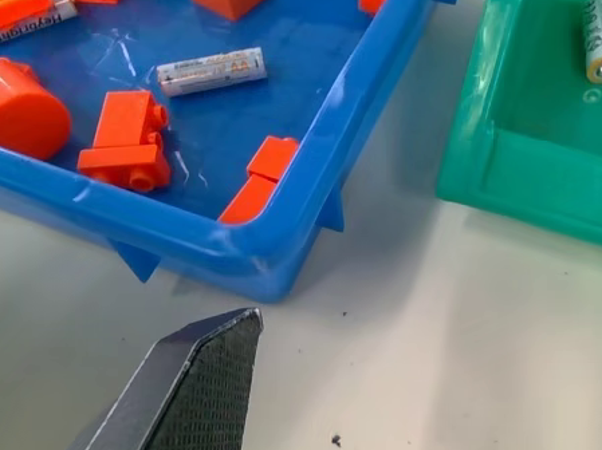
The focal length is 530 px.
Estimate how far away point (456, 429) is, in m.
0.188
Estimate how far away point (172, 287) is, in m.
0.212
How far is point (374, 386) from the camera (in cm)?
19.5
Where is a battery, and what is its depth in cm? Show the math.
Location: (197, 75)
Edge pixels: (158, 82), (263, 61)
Size in the image = sqrt((263 - 158)**2 + (82 - 61)**2) = 107 px
Physical size ~ 5.1 cm
Distance from the camera = focal length * physical size / size in the image = 530 * 5.1 / 107 = 25.3 cm
